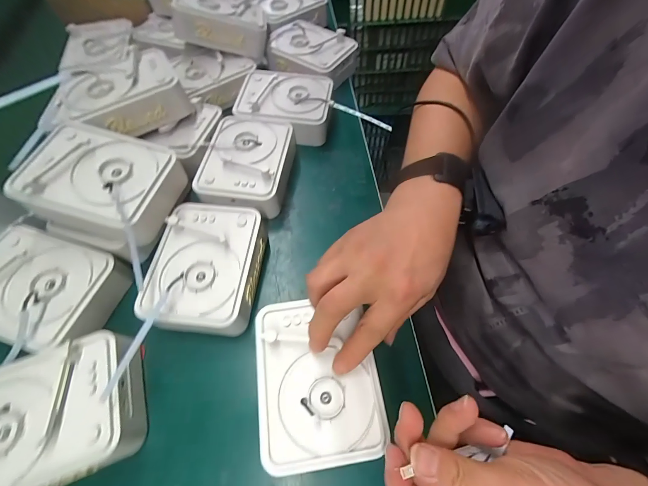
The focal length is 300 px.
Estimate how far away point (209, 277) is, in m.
0.282
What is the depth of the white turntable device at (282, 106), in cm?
42.1
